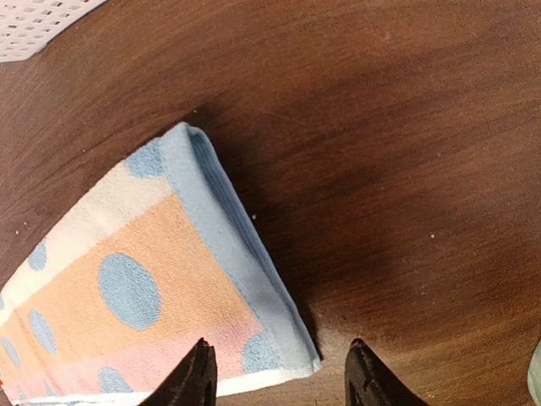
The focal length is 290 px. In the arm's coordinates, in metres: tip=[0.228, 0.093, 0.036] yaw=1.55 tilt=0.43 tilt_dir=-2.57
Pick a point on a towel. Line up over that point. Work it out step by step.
Towel: at (156, 264)
Going straight down, the gripper lands at: (291, 328)
Offset right in the image ≈ -0.063 m
Offset up in the image ≈ 0.025 m
Image right, in the arm's axes = (cos(yaw), sin(yaw)) = (cos(1.55), sin(1.55)) = (0.021, 1.000)
Image up, in the arm's axes = (-sin(yaw), cos(yaw)) = (-1.000, 0.021)
Move = offset right × image right + offset up × image up = -0.063 × (0.021, 1.000) + 0.025 × (-1.000, 0.021) = (-0.026, -0.062) m
New position = tip + move = (0.228, 0.093) + (-0.026, -0.062) = (0.202, 0.031) m
Length of the move = √((-0.026)² + (-0.062)²) = 0.067 m
Lined up already (within 0.02 m)? 0.067 ≥ 0.02, so no
